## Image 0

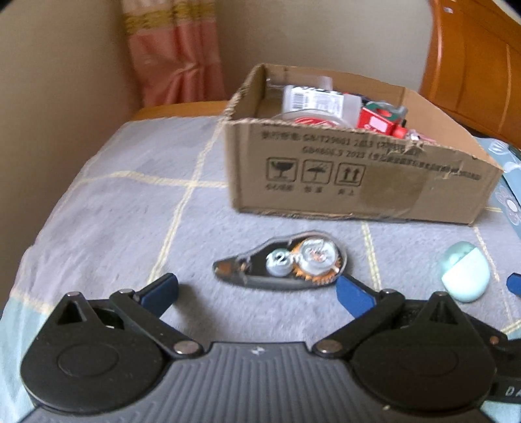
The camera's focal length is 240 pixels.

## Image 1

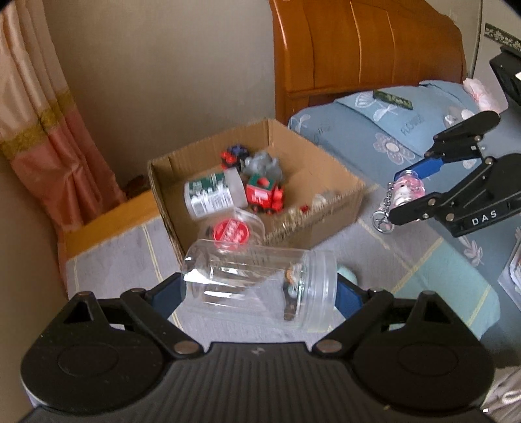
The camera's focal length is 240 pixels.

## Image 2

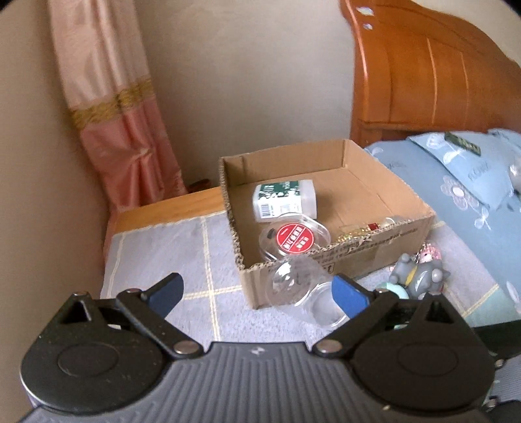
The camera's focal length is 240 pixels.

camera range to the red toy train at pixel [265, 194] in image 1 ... 32 centimetres
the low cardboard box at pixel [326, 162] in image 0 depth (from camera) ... 15 centimetres
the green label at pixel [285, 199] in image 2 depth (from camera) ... 31 centimetres
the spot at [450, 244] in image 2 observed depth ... 30 centimetres
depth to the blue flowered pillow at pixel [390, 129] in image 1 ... 69 centimetres
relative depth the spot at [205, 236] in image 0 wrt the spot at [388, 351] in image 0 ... 13 centimetres
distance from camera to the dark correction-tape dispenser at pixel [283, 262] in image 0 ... 15 centimetres
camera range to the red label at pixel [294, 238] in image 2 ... 27 centimetres
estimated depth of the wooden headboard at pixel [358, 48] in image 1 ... 75 centimetres
